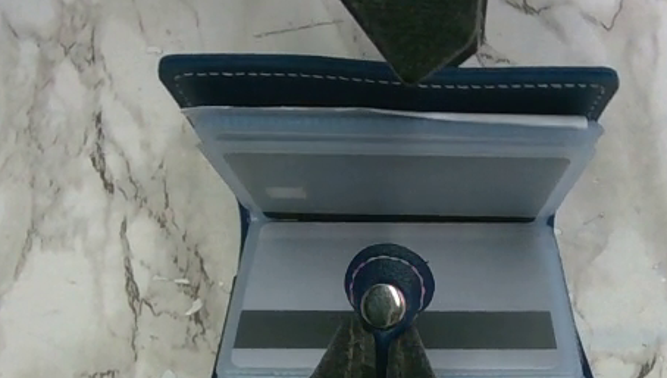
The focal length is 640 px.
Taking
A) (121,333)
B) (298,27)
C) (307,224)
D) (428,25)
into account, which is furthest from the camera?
(298,27)

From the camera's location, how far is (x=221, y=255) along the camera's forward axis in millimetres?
216

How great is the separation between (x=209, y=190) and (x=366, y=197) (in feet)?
0.230

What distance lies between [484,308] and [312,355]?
0.047m

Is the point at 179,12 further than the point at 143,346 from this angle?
Yes

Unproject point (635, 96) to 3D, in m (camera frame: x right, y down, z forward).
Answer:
(0.106, -0.033, 0.217)

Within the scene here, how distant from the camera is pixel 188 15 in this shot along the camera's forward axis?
246 millimetres

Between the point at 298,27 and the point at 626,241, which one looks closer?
the point at 626,241

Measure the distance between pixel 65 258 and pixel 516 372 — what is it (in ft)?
0.500

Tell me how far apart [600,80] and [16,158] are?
0.194m

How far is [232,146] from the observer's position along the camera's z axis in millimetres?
155

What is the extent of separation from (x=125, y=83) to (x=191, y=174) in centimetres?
4.3

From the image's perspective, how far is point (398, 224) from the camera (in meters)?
0.186

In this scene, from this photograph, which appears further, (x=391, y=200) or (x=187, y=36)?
(x=187, y=36)

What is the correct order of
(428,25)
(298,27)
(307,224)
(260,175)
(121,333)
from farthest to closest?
(298,27)
(121,333)
(307,224)
(260,175)
(428,25)

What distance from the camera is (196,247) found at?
0.714 feet

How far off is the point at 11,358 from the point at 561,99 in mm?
186

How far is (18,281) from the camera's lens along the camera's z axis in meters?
0.221

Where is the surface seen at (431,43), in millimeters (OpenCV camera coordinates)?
(14, -21, 94)

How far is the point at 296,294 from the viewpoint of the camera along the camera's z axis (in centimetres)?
17.5

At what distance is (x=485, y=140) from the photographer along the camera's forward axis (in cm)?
14.5

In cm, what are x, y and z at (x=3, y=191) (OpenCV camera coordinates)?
(-11.1, 0.2, 23.2)

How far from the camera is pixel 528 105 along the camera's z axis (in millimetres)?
141
